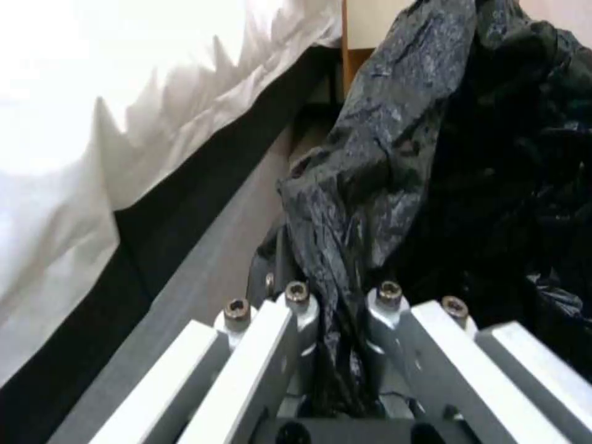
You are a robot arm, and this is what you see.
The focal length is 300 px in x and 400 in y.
- front-most of the spot at (114, 287), the spot at (357, 114): the spot at (357, 114)
- which farther the black plastic bag at (370, 172) or the spot at (489, 18): the spot at (489, 18)
- nearer of the spot at (303, 64) and the spot at (353, 176): the spot at (353, 176)
- the spot at (303, 64) distance from the black plastic bag at (370, 172): 693 millimeters
- depth to the spot at (391, 173): 114 millimeters
- the spot at (553, 66) z-depth: 149 millimeters
